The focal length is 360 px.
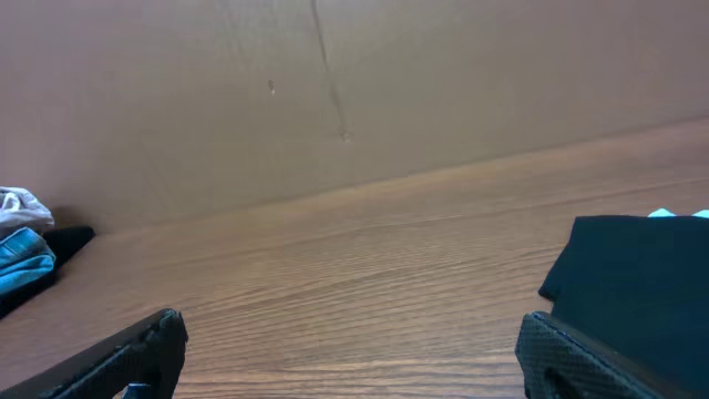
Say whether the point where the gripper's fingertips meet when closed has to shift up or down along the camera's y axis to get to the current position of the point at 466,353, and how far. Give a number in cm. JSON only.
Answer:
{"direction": "down", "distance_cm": 9.0}

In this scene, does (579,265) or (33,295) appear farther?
(33,295)

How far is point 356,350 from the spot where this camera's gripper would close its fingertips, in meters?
0.25

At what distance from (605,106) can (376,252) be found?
1.414ft

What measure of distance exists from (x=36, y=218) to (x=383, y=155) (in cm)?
60.9

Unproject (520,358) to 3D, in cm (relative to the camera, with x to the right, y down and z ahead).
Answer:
(4.5, 4.3, 9.5)

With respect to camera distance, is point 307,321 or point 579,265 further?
point 307,321

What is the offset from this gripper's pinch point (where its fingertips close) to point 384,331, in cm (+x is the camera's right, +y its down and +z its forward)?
(3.1, 8.9, 23.7)

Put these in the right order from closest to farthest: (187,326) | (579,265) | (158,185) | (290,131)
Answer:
(579,265)
(187,326)
(290,131)
(158,185)

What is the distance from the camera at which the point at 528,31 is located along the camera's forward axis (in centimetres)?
52.2

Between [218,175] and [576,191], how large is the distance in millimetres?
583

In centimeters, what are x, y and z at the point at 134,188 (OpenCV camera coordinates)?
(-43.3, -1.8, 71.3)

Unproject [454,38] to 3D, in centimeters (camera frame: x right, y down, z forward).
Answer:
(15.5, -24.0, 53.7)

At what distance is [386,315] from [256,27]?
0.47m

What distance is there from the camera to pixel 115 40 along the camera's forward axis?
0.59 meters

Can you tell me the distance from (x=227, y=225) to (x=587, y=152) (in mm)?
597

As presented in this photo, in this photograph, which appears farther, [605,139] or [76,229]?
[76,229]

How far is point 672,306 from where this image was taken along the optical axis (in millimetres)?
249

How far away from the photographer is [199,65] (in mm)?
594

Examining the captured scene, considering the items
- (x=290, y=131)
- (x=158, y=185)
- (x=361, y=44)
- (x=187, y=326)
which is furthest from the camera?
(x=158, y=185)

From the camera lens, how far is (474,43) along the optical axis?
0.54 metres

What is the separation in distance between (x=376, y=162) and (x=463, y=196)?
0.18 m

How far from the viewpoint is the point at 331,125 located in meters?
0.61

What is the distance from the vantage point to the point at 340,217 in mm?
557

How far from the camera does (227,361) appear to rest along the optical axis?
35.0 centimetres

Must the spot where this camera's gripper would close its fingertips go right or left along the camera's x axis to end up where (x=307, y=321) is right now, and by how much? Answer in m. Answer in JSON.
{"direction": "left", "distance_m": 0.045}

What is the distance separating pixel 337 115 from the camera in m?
0.61
